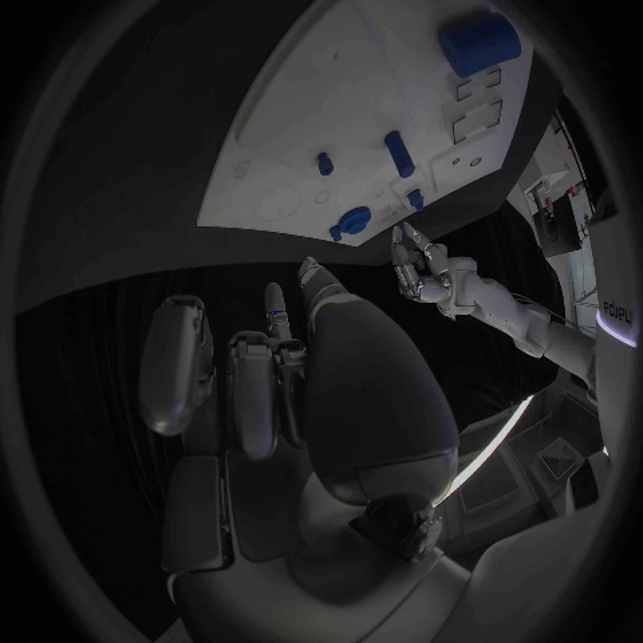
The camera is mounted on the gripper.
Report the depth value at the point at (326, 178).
17.3 cm, roughly.
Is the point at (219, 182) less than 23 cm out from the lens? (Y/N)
Y
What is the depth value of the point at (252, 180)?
Estimated at 15.2 cm.
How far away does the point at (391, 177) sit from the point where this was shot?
It's 21.5 cm away.
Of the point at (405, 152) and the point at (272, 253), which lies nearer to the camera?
Closer: the point at (405, 152)
